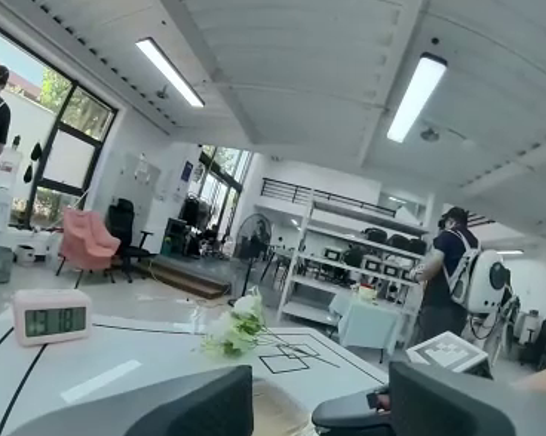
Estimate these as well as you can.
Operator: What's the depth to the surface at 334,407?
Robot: From the viewpoint of this photo, the surface at 334,407 is 17 cm away.
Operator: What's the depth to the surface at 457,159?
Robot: From the viewpoint of this photo, the surface at 457,159 is 246 cm away.
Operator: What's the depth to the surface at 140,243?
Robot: From the viewpoint of this photo, the surface at 140,243 is 355 cm away.
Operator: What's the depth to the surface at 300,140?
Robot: From the viewpoint of this photo, the surface at 300,140 is 369 cm away.
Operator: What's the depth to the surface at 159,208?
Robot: From the viewpoint of this photo, the surface at 159,208 is 417 cm away.
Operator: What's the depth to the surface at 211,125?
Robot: From the viewpoint of this photo, the surface at 211,125 is 414 cm away.
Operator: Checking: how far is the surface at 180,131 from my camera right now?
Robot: The surface at 180,131 is at a depth of 438 cm.
